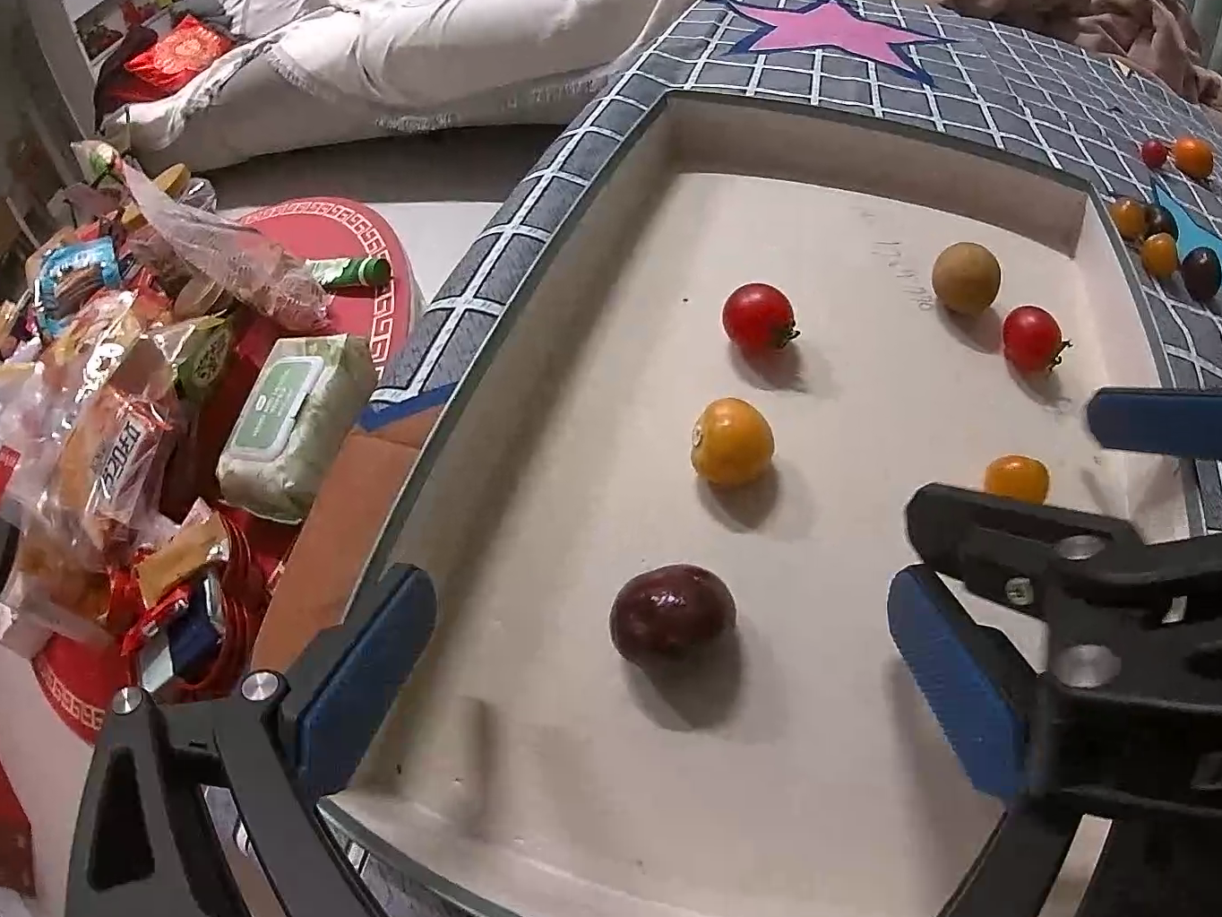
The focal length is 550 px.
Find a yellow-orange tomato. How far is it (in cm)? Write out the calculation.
Pixel: (734, 439)
Opposite edges: (732, 397), (732, 491)
Apparent span = 491 - 397 = 94 px
Physical span ≈ 2.4 cm
Depth = focal length · physical span / apparent span = 550 · 2.4 / 94 = 14.0 cm
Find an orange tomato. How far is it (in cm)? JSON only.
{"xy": [1016, 476], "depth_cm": 12.7}
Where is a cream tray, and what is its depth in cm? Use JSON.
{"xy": [871, 198], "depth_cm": 22.1}
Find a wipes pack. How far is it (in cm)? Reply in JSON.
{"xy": [292, 403], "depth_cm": 35.2}
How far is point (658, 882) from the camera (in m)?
0.094
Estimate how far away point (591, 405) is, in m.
0.169
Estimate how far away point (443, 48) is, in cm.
91.5
